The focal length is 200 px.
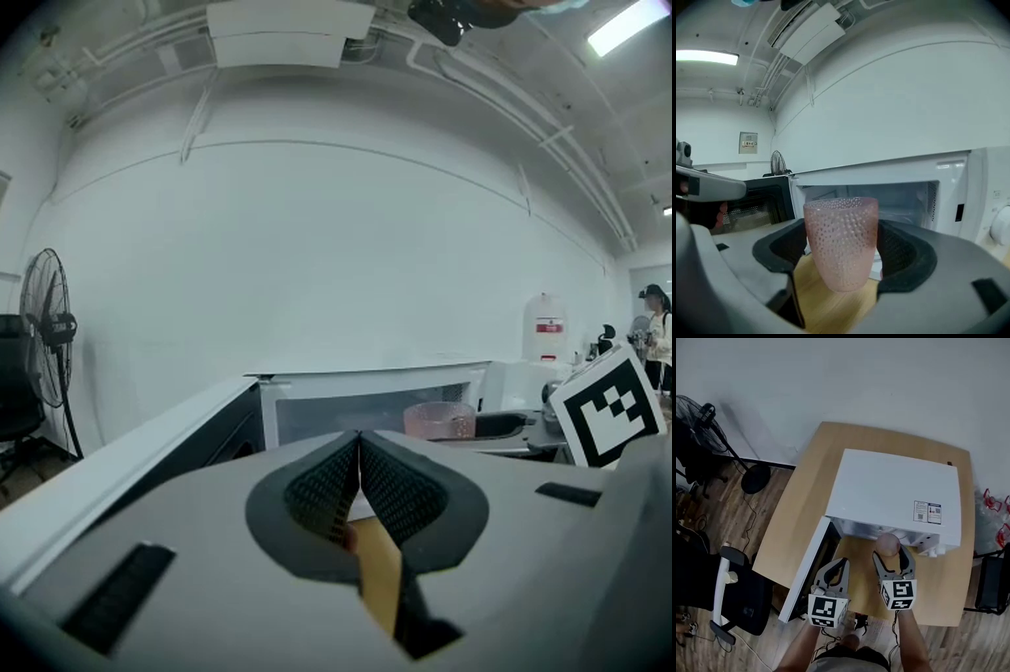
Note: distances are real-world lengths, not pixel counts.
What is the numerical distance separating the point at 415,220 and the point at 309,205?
1.868 ft

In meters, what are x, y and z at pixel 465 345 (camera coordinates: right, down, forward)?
(0.736, 0.058, 0.995)

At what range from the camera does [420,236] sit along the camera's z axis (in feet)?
3.10

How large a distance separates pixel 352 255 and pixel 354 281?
0.427 feet

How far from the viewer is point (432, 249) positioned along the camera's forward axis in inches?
37.54

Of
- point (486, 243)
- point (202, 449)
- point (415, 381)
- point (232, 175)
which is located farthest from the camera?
point (486, 243)

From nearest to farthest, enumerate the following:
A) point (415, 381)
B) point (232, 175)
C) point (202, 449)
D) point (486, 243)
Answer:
point (202, 449), point (415, 381), point (232, 175), point (486, 243)

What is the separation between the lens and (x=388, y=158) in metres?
0.91

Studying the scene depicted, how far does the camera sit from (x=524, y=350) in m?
1.04

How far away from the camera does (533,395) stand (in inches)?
36.19

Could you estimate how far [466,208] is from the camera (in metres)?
0.97

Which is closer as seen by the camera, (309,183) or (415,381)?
(415,381)

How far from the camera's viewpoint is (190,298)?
2.712 ft

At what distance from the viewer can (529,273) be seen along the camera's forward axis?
1053 mm

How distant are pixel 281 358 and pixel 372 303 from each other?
0.49 m

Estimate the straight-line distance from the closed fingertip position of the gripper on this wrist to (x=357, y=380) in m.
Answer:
0.11

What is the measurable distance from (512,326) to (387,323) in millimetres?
935

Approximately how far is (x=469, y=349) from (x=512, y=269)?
0.70m

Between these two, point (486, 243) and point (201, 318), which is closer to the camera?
point (201, 318)

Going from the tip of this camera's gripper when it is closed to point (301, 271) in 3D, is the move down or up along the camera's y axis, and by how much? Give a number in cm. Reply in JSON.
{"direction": "up", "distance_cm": 35.0}

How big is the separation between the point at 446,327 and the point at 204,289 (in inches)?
48.63

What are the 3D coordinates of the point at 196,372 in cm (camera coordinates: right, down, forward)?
(-66.5, 17.0, 84.5)

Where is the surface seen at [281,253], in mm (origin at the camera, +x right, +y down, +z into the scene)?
(-255, -377, 869)

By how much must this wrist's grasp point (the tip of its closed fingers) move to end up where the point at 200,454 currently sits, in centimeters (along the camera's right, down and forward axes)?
(-8.8, 0.7, -2.7)

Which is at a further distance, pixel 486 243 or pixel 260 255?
pixel 486 243

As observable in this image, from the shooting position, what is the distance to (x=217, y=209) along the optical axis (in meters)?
0.82

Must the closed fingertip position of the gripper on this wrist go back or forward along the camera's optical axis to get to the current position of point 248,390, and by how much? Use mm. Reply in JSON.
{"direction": "forward", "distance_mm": 49}
